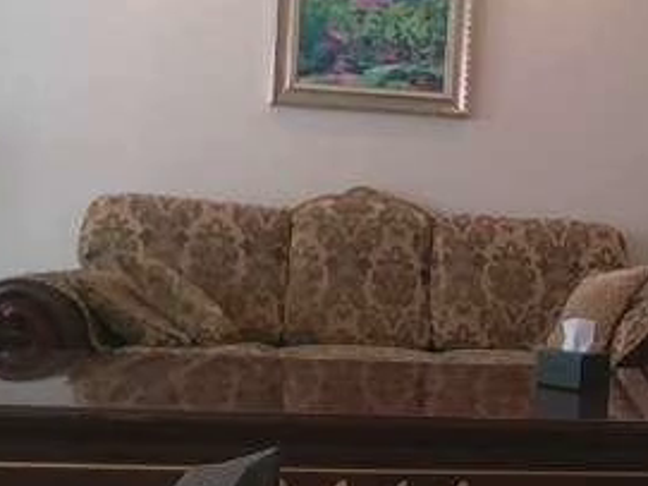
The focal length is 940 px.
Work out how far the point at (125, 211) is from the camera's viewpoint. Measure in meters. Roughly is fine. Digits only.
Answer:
3.5
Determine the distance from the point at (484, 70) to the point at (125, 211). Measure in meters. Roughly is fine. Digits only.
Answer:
1.5
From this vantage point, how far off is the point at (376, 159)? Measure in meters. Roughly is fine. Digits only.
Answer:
3.7
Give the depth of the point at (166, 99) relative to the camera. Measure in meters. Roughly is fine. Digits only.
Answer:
3.7
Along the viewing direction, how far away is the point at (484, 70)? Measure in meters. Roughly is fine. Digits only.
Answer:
3.7
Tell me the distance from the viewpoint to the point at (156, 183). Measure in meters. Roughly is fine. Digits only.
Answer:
3.7
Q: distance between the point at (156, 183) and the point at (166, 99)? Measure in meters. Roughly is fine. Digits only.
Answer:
0.3
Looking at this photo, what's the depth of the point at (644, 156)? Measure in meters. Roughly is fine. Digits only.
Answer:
3.7
